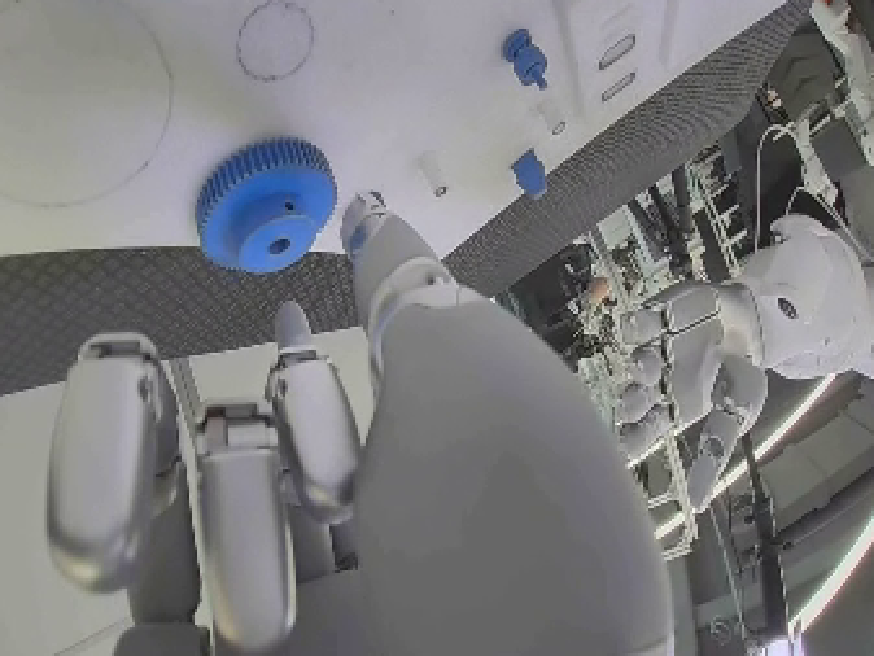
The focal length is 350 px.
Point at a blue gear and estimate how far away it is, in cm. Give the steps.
Location: (268, 203)
Opposite edges: (212, 259), (320, 151)
Apparent size = √((320 - 212)² + (259 - 151)²) = 153 px
Real size ≈ 5.8 cm
Distance from the camera = focal length × real size / apparent size = 350 × 5.8 / 153 = 13.3 cm
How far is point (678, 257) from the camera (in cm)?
60.9
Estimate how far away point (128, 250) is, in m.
0.127
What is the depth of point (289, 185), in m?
0.127
